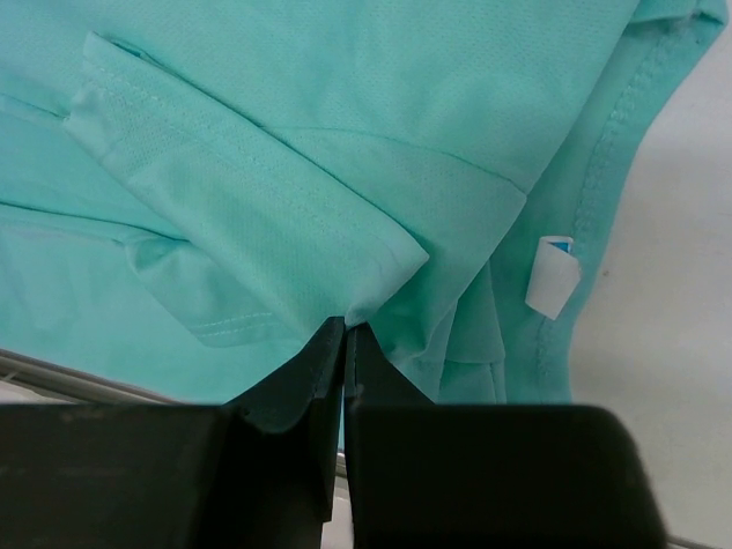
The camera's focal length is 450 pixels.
Q: How much farther than pixel 223,213 is pixel 116,351 from the camera in metres?
A: 0.103 meters
Q: How much farther than pixel 527,156 is pixel 238,94 from the camera in metres?
A: 0.023 meters
Q: How much farther than pixel 330,375 is pixel 554,267 from the camera in metres?
A: 0.070 meters
Q: Can you measure pixel 238,94 to pixel 554,267 in metres?
A: 0.136 meters
